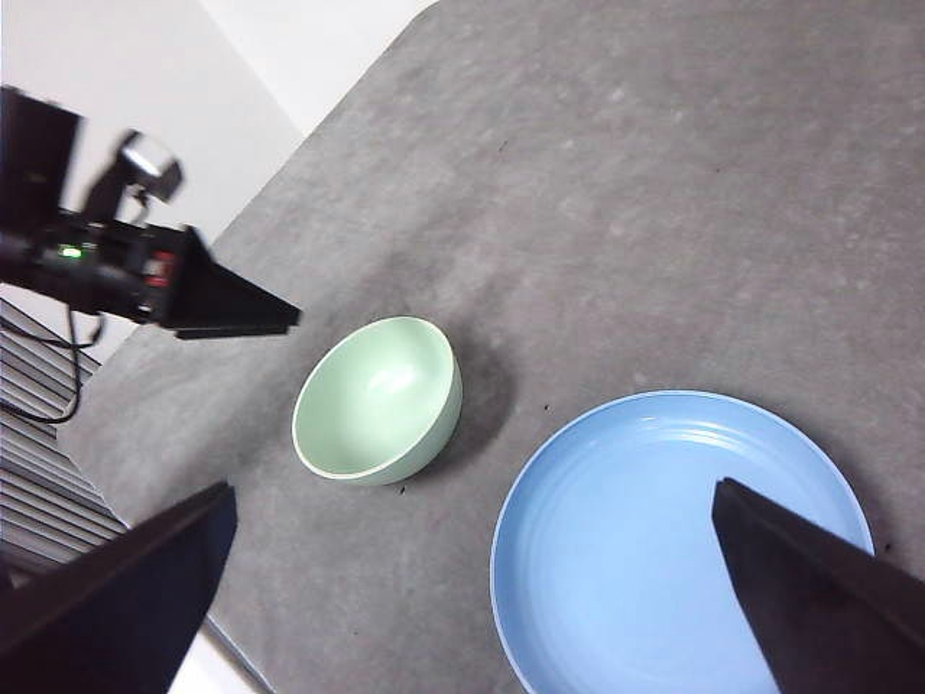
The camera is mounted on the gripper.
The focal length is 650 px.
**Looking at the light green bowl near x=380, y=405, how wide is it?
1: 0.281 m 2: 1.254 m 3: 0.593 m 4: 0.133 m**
4

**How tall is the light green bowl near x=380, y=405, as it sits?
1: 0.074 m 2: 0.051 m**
2

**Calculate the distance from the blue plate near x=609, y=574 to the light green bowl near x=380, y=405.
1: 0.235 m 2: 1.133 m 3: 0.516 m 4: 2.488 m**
1

